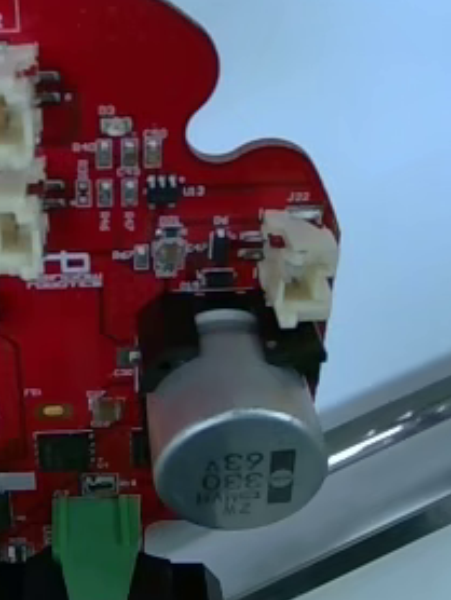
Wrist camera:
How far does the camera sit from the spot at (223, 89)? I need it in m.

0.225m

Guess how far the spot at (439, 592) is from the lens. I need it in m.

0.335m

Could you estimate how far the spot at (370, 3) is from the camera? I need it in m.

0.232m

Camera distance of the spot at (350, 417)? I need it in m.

0.287m

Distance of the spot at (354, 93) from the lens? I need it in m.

0.241m

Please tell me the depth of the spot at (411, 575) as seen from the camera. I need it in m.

0.326m

